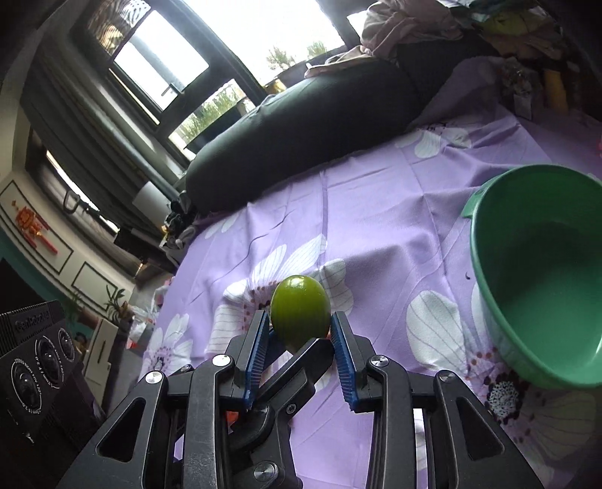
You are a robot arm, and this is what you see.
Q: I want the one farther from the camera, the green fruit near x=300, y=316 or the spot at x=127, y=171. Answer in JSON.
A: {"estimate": "spot at x=127, y=171"}
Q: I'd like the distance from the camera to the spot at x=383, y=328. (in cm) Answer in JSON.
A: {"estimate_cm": 20.7}
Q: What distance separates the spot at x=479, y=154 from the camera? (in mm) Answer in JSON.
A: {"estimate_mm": 258}
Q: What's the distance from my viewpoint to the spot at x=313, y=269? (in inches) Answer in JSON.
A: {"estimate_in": 11.2}
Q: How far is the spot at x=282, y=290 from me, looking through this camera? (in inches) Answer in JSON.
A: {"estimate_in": 4.6}
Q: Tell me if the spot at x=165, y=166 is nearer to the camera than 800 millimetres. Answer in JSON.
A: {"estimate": false}
